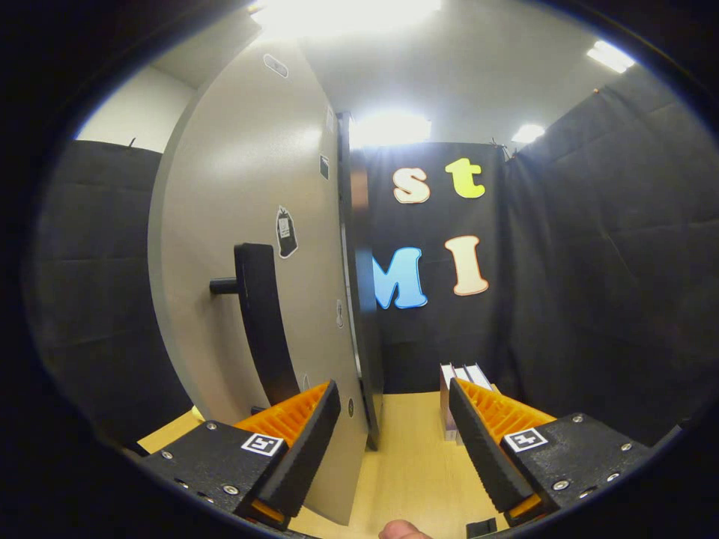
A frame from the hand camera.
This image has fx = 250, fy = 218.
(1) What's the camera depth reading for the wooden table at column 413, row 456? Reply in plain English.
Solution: Roughly 44.6 cm.
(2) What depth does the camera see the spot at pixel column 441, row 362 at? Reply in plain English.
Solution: Approximately 95.7 cm.
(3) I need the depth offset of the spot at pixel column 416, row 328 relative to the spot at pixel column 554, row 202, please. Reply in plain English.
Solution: 30.5 cm.
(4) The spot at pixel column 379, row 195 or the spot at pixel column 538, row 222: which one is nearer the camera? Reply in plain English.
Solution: That's the spot at pixel column 538, row 222.
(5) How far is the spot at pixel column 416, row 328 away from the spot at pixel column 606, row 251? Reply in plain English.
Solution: They're about 82.9 cm apart.
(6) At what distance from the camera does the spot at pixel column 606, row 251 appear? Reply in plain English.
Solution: Its depth is about 48.1 cm.
